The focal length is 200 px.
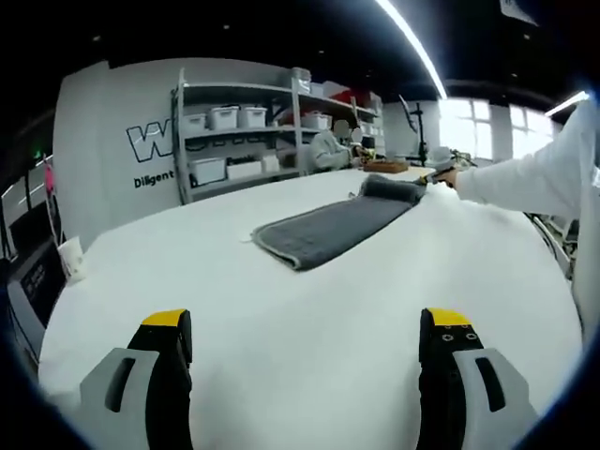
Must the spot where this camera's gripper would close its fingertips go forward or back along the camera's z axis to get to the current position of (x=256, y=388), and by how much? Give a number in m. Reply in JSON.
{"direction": "back", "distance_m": 0.020}

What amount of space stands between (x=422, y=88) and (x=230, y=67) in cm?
512.3

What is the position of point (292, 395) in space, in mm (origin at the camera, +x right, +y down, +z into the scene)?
(-8, 116, 99)

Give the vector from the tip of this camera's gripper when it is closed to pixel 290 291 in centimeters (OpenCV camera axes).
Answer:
(-1.3, 2.4, 9.2)

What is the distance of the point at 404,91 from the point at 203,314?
255.63 inches

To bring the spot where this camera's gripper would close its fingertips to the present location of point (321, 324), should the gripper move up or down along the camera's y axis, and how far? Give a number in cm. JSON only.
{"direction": "down", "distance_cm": 4.0}

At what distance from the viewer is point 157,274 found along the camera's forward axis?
0.833 feet

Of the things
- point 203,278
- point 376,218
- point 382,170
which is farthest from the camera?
point 382,170

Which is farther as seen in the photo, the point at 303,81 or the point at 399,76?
the point at 399,76

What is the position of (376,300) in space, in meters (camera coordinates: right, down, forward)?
(0.074, 0.077, 0.185)

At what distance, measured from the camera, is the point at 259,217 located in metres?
0.489

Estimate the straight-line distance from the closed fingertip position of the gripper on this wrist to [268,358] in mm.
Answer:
62

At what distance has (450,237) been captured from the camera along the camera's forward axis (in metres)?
0.288

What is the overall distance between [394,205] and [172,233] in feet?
1.891

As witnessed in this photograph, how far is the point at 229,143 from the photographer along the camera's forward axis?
244.3cm

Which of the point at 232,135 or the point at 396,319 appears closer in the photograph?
the point at 396,319

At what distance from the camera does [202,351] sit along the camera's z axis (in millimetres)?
133

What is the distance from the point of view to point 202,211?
24.77 inches

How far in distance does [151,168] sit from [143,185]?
218 millimetres

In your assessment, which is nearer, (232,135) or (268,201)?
(268,201)

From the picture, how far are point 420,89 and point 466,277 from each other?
6.390 meters

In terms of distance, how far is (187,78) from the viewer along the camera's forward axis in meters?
1.730

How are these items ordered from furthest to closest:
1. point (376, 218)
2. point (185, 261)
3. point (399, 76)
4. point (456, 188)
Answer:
point (399, 76) > point (456, 188) > point (376, 218) > point (185, 261)

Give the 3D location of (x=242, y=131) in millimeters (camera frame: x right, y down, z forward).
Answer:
(-672, -1017, 1933)

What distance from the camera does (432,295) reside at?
173mm

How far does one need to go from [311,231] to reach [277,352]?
239 mm

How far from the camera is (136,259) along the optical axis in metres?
0.305
